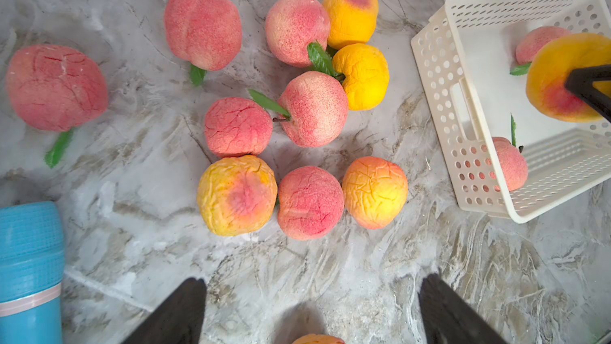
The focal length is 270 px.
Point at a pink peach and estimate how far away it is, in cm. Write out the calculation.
Pixel: (310, 194)
Edge pixels: (280, 202), (343, 204)
Apparent size = √((343 − 280)² + (204 − 202)²) = 63 px
Real size ≈ 5.9 cm
Depth = focal length × real size / apparent size = 270 × 5.9 / 63 = 25.3 cm
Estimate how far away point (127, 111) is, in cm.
26.7
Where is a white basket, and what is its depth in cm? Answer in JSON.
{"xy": [558, 153], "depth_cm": 45.9}
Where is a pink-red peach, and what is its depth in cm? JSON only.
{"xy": [202, 23], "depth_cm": 23.8}
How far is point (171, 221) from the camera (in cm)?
26.2
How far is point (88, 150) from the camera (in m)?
0.251
